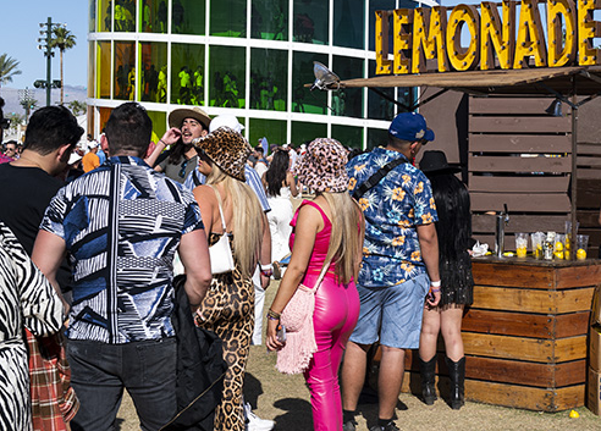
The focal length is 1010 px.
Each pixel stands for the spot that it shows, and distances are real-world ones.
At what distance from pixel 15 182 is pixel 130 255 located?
923mm

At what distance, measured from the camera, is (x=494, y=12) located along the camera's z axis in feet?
41.0

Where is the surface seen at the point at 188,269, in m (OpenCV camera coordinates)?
(-0.46, 0.22, 4.31)

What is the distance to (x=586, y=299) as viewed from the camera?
7.63 metres

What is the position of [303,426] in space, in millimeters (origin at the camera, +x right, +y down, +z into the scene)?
(31, 1524, 7359)

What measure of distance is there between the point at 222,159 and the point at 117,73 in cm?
3770

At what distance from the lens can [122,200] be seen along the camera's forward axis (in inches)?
166

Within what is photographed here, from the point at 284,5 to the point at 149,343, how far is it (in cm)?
3760

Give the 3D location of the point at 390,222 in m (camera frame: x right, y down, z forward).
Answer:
(0.59, 0.05, 6.52)

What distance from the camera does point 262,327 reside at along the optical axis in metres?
10.4

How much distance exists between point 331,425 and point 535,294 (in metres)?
2.38

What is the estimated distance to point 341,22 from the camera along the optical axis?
1649 inches

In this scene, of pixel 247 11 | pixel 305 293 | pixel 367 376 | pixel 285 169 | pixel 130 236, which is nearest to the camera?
pixel 130 236

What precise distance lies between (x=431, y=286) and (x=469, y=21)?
281 inches

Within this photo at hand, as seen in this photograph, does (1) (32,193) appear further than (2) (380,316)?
No

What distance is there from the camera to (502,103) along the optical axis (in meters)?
11.1

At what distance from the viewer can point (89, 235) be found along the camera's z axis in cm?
421

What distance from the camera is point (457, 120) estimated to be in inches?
692

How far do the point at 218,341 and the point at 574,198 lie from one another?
424 cm

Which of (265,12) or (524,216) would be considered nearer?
(524,216)

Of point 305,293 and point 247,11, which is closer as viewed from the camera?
point 305,293

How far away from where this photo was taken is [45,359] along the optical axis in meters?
3.66

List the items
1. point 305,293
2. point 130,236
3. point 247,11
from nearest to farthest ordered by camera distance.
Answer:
point 130,236
point 305,293
point 247,11
